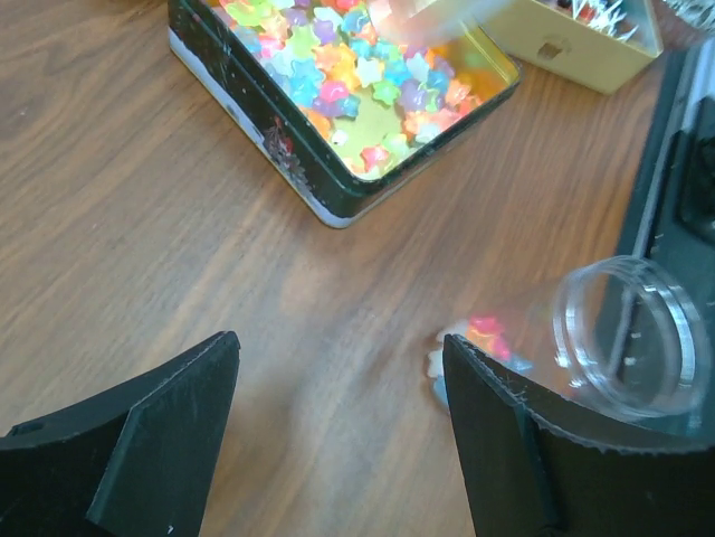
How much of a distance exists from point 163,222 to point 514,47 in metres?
0.33

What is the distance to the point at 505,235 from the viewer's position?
0.32 metres

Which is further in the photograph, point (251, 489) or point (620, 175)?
point (620, 175)

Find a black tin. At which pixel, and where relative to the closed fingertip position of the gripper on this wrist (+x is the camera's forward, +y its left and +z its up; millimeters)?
(294, 151), offset (95, 31, 92)

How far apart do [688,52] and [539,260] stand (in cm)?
42.2

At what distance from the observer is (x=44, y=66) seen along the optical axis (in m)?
0.24

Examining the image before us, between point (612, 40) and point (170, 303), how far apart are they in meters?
0.41

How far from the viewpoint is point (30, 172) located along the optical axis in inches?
8.67

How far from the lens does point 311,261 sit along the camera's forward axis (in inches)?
10.14

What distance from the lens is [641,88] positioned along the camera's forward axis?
1.493 feet

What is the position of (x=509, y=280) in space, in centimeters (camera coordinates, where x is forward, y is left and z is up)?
(30.5, -10.2, -0.6)

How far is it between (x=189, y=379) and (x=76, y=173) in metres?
0.18

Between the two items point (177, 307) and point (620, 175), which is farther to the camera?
point (620, 175)

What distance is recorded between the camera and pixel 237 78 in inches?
9.53

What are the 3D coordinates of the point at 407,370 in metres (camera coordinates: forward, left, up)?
(0.255, -0.025, -0.058)

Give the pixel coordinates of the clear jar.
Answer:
(626, 337)

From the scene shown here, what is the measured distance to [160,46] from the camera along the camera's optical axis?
27.1 centimetres

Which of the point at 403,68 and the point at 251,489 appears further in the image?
the point at 403,68

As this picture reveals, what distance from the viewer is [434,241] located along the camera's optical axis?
0.963 feet
